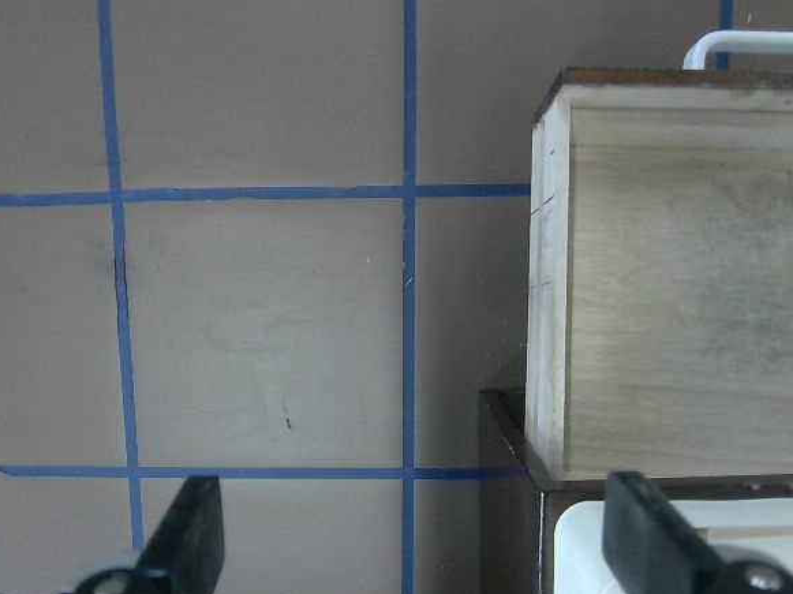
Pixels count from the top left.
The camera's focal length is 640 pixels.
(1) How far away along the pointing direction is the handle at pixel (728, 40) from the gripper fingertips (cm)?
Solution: 24.7
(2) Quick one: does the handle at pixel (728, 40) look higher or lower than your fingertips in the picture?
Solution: higher
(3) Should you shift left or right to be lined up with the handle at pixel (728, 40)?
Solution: right
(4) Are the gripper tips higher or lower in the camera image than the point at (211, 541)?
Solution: higher
